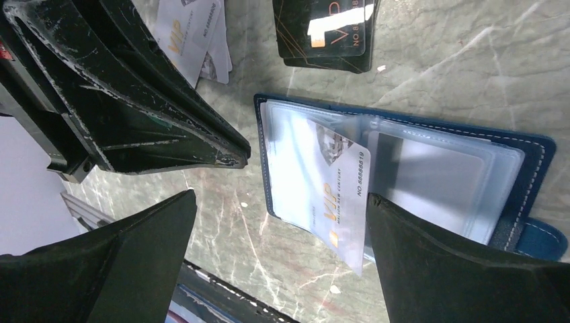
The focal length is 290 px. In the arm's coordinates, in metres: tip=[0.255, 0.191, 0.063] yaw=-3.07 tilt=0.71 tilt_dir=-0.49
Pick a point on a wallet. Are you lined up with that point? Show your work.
Wallet: pixel (517, 151)
Where the gripper would land if it went straight down: (320, 164)
Offset right in the image ~ 0.090 m
Offset up in the image ~ 0.030 m
Image right, in the arm's axes = (cos(yaw), sin(yaw)) = (cos(-3.07), sin(-3.07)) = (-0.997, -0.072)
Image up, in the arm's axes = (-sin(yaw), cos(yaw)) = (0.072, -0.997)
Move = offset right * image right + offset up * image up = 0.090 * (-0.997, -0.072) + 0.030 * (0.072, -0.997) = (-0.088, -0.036) m
New position = tip + move = (0.255, 0.191) + (-0.088, -0.036) = (0.167, 0.155) m
Length of the move = sqrt((-0.088)**2 + (-0.036)**2) = 0.095 m
Lined up (within 0.02 m)? 0.095 >= 0.02, so no
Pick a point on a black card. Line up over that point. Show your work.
Black card: pixel (319, 25)
Where the gripper would land if it went straight down: (320, 164)
Offset right in the image ~ -0.011 m
Offset up in the image ~ 0.076 m
Image right, in the arm's axes = (cos(yaw), sin(yaw)) = (cos(-3.07), sin(-3.07)) = (-0.997, -0.072)
Image up, in the arm's axes = (-sin(yaw), cos(yaw)) = (0.072, -0.997)
Move = offset right * image right + offset up * image up = -0.011 * (-0.997, -0.072) + 0.076 * (0.072, -0.997) = (0.016, -0.075) m
New position = tip + move = (0.255, 0.191) + (0.016, -0.075) = (0.271, 0.116) m
Length of the move = sqrt(0.016**2 + (-0.075)**2) = 0.077 m
Lined up to begin with (within 0.02 m)? 0.077 >= 0.02, so no
